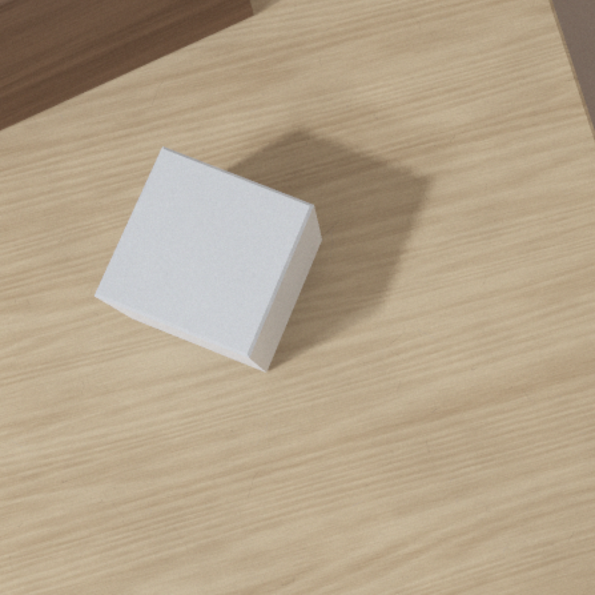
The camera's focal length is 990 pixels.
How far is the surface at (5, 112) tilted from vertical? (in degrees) ~0°
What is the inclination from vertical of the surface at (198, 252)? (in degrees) ~90°
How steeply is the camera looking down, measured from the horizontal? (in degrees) ~80°
